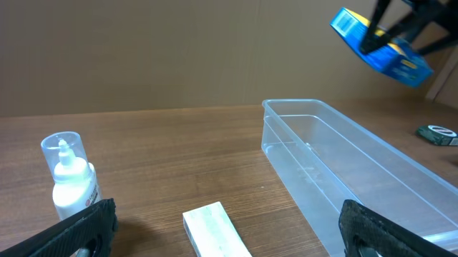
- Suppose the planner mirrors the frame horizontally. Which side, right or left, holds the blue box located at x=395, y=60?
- left
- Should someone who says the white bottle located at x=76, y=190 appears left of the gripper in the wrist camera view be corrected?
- no
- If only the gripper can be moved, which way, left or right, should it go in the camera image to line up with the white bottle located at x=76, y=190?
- left
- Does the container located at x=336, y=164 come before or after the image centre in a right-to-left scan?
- before
